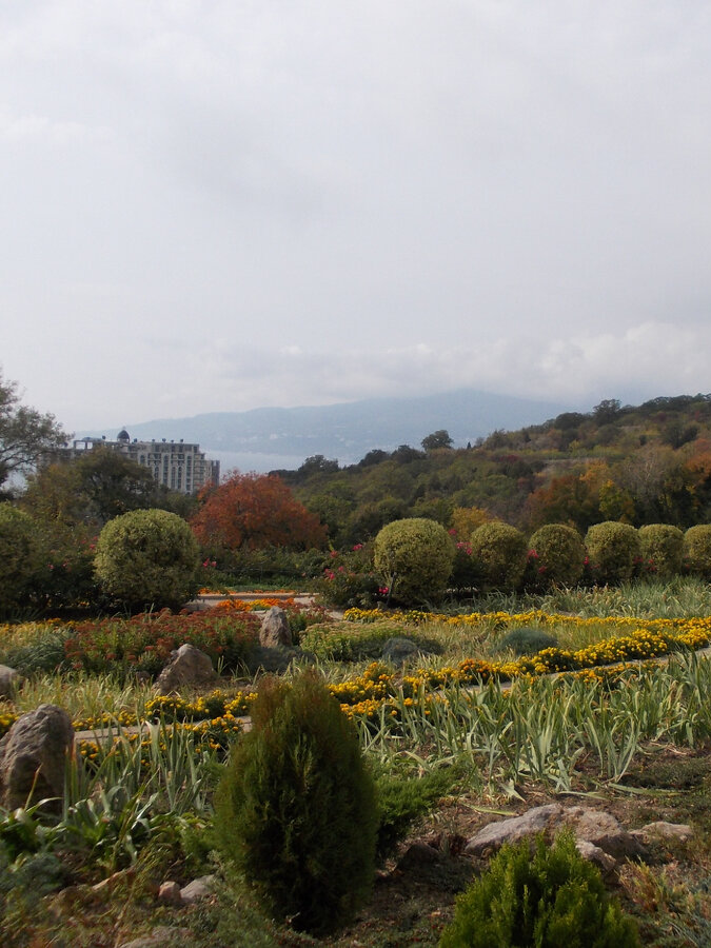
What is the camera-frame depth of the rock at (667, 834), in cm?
368.8
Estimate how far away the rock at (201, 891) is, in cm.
297.9
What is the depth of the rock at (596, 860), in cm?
324.6
